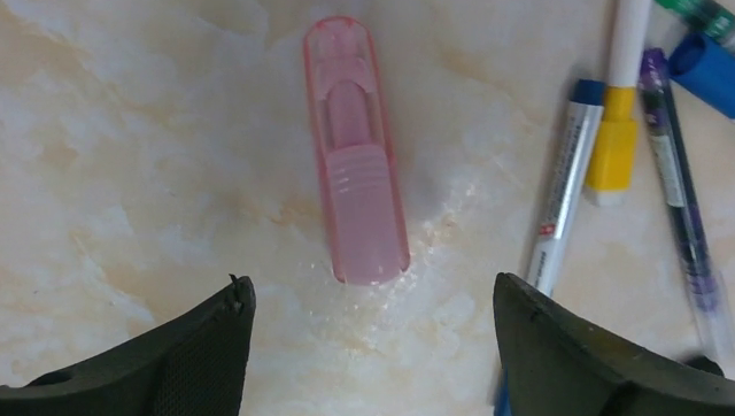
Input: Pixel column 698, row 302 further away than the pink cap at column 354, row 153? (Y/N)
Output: Y
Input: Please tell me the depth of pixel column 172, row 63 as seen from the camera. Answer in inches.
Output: About 5.9 inches
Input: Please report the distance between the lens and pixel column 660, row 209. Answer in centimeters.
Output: About 19.0 centimeters
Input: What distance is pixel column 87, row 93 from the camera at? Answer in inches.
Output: About 5.9 inches
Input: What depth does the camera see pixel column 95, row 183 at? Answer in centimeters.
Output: About 15.9 centimeters
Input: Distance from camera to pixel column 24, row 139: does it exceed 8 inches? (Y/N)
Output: N
